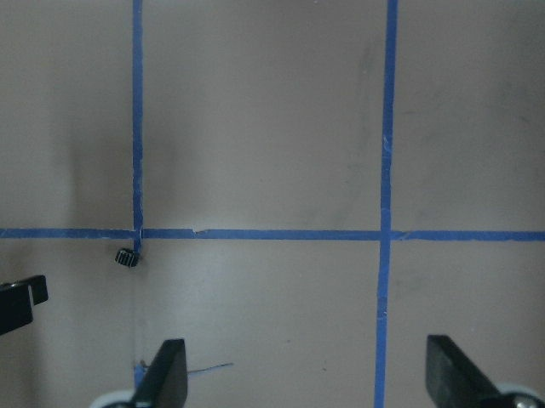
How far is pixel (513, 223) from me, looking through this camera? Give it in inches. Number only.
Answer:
15.3
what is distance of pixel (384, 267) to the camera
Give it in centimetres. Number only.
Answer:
39.6
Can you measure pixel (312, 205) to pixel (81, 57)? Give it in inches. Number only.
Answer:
10.6
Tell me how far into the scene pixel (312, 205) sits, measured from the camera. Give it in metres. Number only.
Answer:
0.392
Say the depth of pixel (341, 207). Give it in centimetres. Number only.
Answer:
39.2
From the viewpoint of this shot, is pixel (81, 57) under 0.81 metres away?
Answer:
yes
